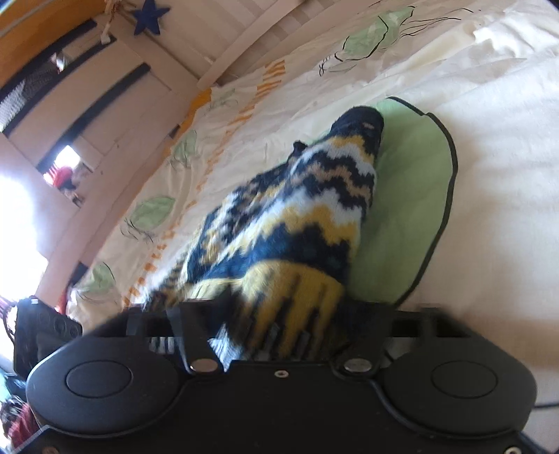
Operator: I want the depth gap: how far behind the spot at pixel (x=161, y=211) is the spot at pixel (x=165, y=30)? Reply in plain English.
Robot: Estimated 230 millimeters.
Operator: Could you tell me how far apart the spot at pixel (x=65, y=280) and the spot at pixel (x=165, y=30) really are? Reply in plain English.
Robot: Around 1191 millimeters, point to point.
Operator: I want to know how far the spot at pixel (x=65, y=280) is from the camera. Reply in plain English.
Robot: That's 691 millimeters.
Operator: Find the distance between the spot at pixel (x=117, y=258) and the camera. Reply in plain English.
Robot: Roughly 588 millimeters.
